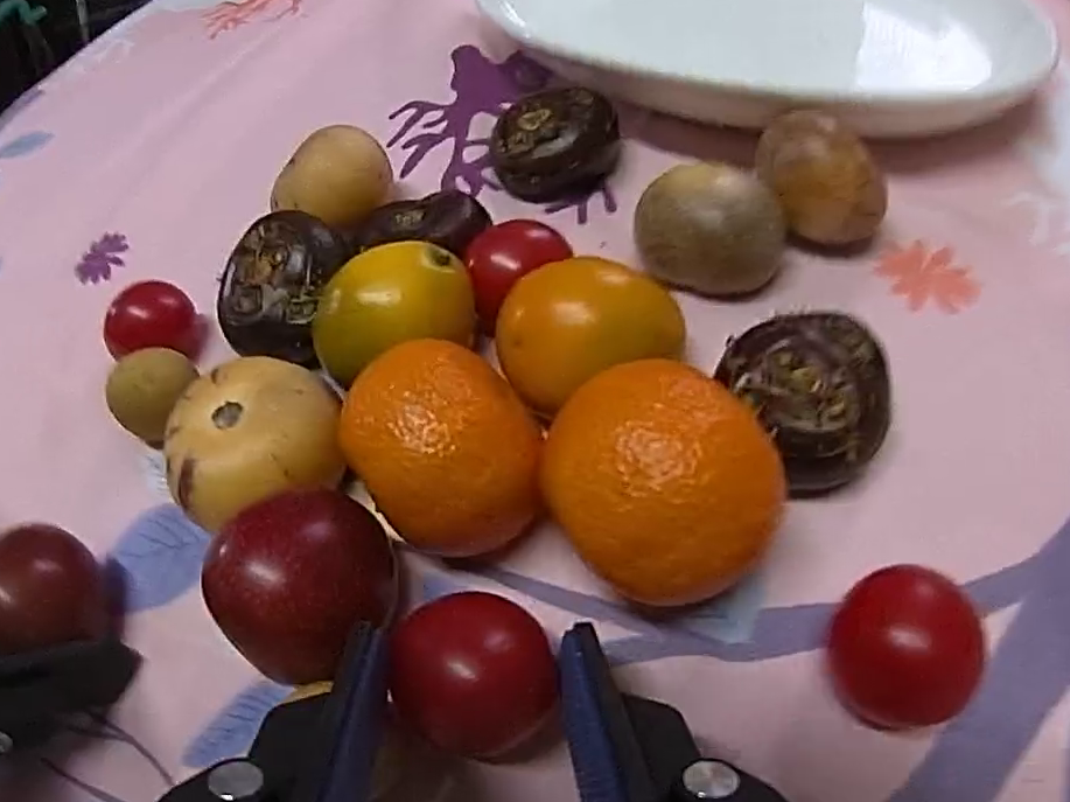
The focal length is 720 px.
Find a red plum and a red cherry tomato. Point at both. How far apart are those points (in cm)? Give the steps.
Red plum: pixel (294, 579), depth ≈ 12.5 cm
Red cherry tomato: pixel (471, 673), depth ≈ 11.4 cm
Offset in the image plane ≈ 3.4 cm
Depth offset = 12.5 − 11.4 = 1.1 cm
Distance = √(offset in the image plane² + depth offset²) = √(3.4² + 1.1²) = 3.6 cm
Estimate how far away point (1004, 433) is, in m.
0.14
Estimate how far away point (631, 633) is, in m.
0.14
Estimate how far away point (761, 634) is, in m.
0.13
